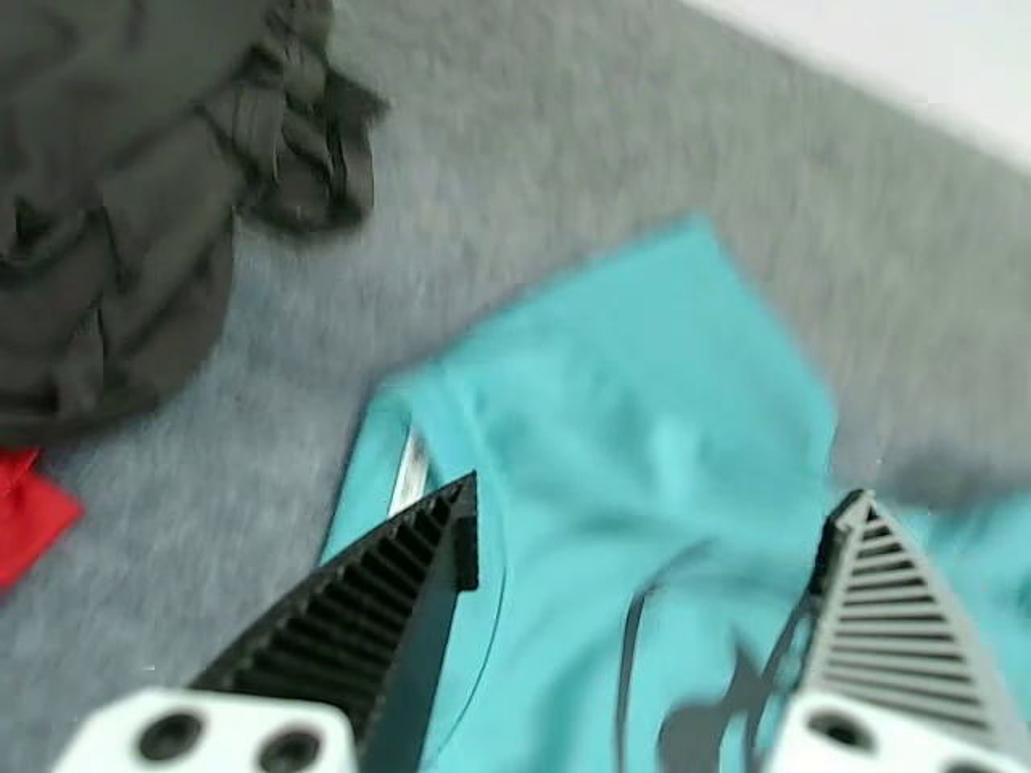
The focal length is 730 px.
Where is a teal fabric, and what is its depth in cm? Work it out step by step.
Location: (638, 417)
Edge pixels: (482, 323), (691, 699)
Span in pixels = √((691 - 482)² + (699 - 323)²) = 430 px
Actual span ≈ 15.3 cm
Depth = focal length · actual span / span in pixels = 730 · 15.3 / 430 = 26.0 cm
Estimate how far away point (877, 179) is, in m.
0.356
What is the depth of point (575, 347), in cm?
28.9
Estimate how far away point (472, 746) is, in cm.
22.6
